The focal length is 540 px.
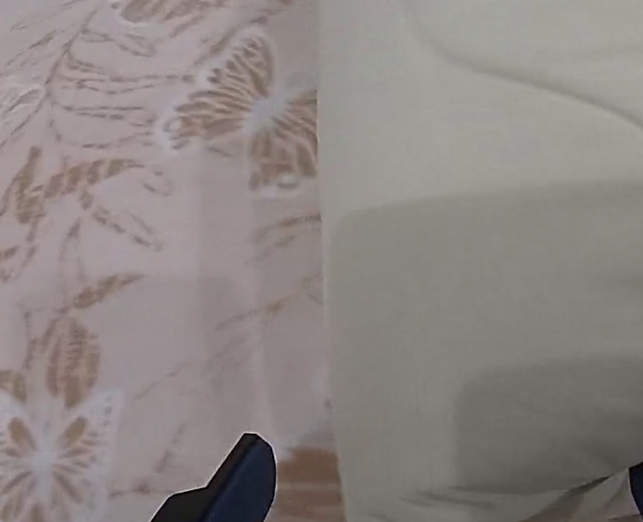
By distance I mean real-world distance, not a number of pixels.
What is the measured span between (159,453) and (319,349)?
0.221 feet

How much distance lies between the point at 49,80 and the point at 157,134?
0.101 metres

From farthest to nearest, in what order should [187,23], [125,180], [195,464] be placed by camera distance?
[187,23]
[125,180]
[195,464]

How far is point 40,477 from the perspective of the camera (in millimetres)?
171

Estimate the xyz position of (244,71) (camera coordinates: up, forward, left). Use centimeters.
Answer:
(9.2, 25.8, 4.1)

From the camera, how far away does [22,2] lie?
329mm

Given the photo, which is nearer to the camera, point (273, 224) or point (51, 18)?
point (273, 224)

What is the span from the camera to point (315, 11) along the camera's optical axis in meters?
0.276

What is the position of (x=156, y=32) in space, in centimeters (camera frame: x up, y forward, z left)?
(12.9, 28.4, 10.0)

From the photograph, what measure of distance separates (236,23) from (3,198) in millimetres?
152

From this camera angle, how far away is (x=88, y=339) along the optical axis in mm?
196

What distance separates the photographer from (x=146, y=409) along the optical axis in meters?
0.181

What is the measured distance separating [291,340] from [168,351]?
0.151 ft

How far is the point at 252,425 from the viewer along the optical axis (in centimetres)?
17.5

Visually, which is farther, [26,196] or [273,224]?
[26,196]

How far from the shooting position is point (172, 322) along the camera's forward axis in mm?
196

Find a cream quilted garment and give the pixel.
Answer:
[624,68]

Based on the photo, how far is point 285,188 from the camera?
0.220 m
